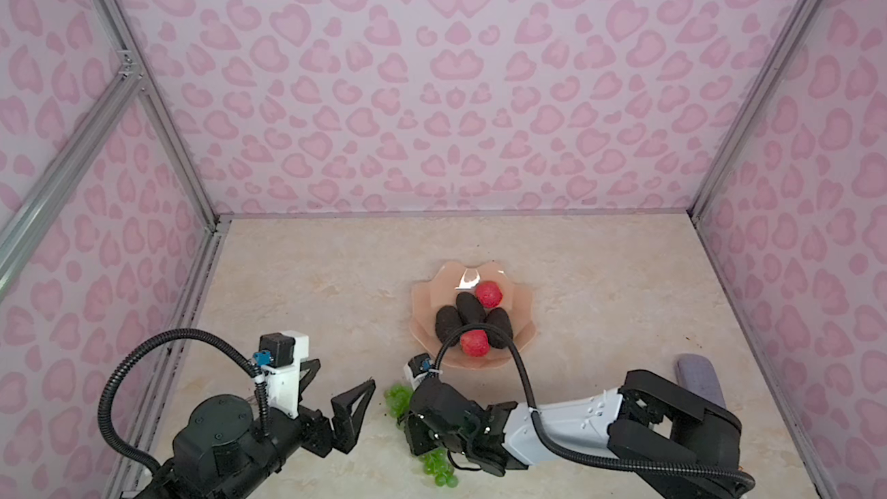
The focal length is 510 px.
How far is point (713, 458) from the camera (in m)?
0.478
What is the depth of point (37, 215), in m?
0.695
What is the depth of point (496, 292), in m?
1.014
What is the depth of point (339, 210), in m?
1.267
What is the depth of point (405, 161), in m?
1.148
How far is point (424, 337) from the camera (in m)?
0.980
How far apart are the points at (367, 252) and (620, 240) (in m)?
0.586
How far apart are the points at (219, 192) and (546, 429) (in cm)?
95.7
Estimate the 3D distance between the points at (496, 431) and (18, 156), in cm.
75.4
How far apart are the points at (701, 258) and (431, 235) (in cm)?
61.5
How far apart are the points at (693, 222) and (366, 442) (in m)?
0.924
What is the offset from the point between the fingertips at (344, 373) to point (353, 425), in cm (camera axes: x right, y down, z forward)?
2.0, 4.8, -6.0
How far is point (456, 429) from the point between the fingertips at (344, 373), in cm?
17.0
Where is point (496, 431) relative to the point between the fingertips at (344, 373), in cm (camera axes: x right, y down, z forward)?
19.8, 7.5, -0.2
